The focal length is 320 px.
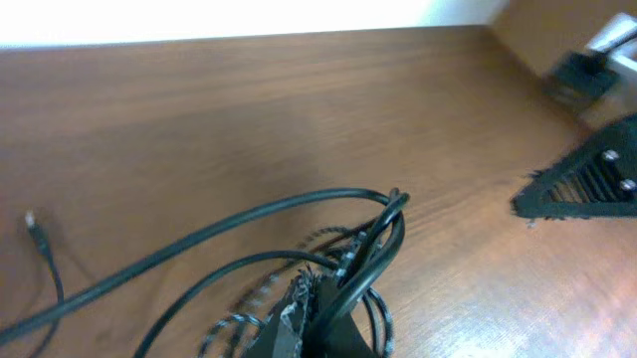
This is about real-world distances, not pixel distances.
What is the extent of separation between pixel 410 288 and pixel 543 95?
698 millimetres

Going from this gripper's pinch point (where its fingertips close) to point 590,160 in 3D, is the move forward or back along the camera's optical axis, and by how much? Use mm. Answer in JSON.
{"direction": "forward", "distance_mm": 122}

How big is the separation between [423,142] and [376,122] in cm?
8.9

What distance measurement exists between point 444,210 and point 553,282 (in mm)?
196

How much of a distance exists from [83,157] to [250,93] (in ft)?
0.744

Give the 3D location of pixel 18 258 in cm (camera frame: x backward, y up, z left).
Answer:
(-28.2, -6.9, 26.5)

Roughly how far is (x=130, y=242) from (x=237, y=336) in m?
0.140

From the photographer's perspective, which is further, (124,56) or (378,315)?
(124,56)

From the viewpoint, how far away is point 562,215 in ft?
0.730

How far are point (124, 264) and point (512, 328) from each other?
0.459m

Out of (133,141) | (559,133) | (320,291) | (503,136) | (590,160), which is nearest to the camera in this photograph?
(320,291)

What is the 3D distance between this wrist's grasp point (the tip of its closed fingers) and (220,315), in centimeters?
25.4

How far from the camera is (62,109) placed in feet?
1.208

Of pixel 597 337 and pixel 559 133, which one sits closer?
pixel 597 337

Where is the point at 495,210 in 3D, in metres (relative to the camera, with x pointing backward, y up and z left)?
(-0.518, -0.050, -0.284)

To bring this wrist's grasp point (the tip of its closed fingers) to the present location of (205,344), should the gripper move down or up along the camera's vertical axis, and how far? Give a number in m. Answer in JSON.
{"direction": "down", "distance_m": 0.117}

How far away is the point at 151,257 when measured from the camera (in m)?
0.308

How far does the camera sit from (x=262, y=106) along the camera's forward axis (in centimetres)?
47.1

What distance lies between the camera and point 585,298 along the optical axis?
48.0cm

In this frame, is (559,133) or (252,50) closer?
(252,50)

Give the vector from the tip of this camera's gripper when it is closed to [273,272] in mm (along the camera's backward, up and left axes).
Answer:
(-253, -67, 48)

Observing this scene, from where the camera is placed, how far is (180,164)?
0.381m

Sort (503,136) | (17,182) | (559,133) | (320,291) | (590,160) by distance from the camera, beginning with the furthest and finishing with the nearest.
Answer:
(559,133) > (503,136) > (17,182) > (590,160) > (320,291)

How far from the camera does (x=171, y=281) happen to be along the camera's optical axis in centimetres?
31.2

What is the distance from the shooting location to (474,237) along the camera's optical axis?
472mm

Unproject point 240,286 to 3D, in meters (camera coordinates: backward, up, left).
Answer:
(-0.330, -0.110, 0.080)

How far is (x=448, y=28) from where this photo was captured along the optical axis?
2.711ft
